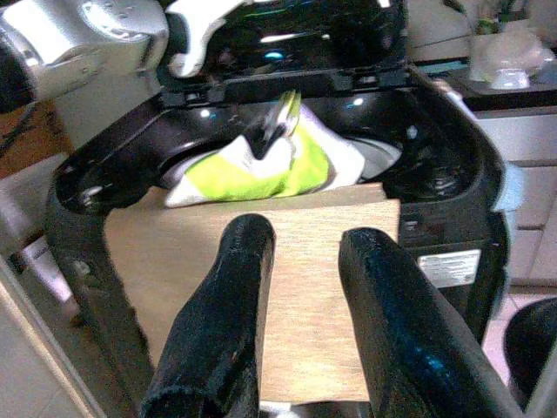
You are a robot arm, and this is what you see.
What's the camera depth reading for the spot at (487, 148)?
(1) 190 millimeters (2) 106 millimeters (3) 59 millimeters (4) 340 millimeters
4
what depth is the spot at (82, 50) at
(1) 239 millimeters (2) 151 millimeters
1
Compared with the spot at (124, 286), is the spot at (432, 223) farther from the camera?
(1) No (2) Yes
1
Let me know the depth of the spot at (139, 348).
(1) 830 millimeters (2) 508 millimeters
2
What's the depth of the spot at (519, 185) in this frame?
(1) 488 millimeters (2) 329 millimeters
2
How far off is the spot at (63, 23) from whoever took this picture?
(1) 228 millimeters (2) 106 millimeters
1
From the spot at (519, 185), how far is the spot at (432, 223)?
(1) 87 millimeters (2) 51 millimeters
1
